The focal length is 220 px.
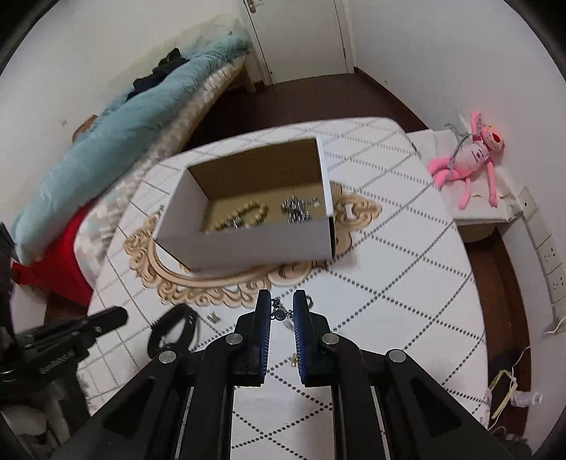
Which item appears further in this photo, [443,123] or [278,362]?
[443,123]

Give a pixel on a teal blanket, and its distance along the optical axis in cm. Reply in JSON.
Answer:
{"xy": [116, 131], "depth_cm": 39.9}

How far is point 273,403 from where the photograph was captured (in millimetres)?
155

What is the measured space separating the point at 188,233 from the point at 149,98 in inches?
23.32

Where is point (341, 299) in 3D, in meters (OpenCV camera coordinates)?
(0.056, 0.056, 0.195)

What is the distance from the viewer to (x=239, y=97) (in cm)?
179.8

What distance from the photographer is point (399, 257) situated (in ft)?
0.660

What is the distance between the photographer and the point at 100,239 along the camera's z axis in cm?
35.7

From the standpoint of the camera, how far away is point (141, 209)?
0.362m

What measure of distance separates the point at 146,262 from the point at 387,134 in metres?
0.441

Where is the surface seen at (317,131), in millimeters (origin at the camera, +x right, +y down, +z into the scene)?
(65, -195, 352)

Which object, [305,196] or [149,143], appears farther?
[149,143]

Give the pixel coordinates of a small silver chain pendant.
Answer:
[281,311]

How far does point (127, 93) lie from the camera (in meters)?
1.191

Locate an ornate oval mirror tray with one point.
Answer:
(198, 289)

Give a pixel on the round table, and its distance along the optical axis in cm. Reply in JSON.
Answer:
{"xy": [407, 283], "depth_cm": 18.5}

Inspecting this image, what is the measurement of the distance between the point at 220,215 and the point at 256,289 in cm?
12.3

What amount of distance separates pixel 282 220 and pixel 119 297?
27.4 cm

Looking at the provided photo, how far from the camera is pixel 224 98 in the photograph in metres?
1.893

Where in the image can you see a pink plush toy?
(471,159)

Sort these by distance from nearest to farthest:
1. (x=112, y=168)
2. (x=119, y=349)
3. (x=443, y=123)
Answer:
(x=119, y=349) → (x=112, y=168) → (x=443, y=123)

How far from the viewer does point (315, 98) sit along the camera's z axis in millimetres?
1405

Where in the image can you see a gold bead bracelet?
(243, 215)
